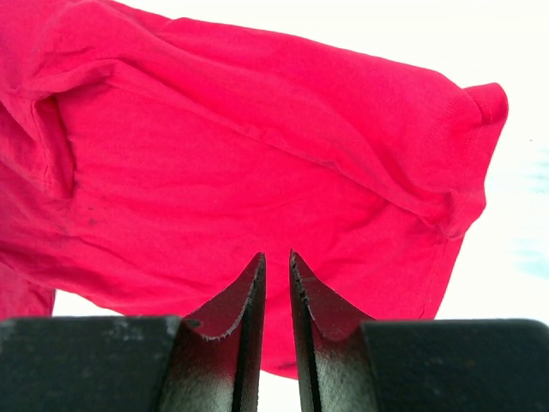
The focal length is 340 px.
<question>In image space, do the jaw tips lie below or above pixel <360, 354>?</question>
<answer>above</answer>
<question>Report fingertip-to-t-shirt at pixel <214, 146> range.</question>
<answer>7.7 inches</answer>
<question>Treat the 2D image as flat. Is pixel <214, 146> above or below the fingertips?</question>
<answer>above</answer>
